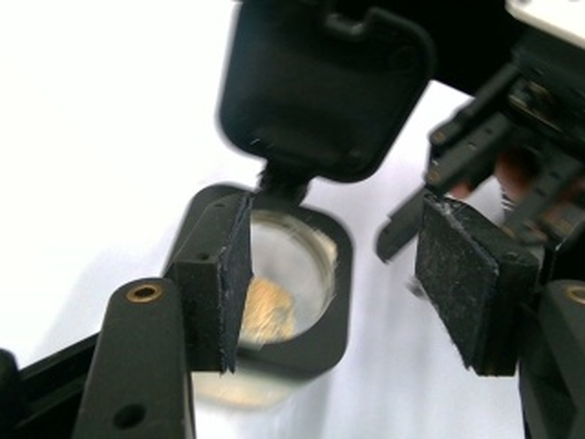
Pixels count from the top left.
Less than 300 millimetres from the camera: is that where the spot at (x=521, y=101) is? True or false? true
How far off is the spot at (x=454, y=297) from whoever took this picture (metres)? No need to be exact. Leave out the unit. 0.09
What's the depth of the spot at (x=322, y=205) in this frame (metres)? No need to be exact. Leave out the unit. 0.29
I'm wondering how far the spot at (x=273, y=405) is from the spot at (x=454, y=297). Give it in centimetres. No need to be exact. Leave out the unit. 15
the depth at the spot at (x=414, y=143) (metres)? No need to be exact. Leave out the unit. 0.36
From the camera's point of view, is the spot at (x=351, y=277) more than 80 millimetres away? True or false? true
